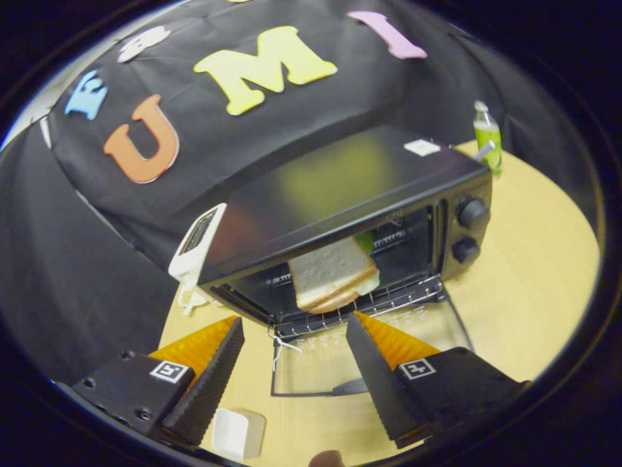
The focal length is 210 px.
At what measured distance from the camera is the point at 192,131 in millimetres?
483

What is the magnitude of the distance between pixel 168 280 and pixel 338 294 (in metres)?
0.88

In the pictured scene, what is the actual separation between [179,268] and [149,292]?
2.088 ft

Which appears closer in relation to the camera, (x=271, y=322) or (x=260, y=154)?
(x=271, y=322)

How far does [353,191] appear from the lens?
0.19 m

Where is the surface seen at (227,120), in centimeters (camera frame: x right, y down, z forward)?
(-23.7, -38.3, 48.7)

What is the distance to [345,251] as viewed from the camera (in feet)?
0.84

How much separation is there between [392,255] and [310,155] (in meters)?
0.23

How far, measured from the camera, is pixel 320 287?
0.768 ft

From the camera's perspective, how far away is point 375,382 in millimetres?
75

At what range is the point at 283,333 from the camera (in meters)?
0.27

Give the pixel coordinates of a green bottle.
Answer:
(487, 137)

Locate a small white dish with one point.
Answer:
(238,433)

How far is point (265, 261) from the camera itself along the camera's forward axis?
17.4 centimetres

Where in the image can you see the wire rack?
(354, 308)

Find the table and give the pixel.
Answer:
[521, 285]

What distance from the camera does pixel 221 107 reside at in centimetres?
46.0

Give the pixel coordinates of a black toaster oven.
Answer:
[341,187]

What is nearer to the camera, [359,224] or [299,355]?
[359,224]

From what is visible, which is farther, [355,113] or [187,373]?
[355,113]

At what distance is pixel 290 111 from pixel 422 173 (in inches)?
19.72

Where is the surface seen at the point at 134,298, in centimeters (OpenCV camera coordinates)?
(-73.5, 31.2, 59.5)
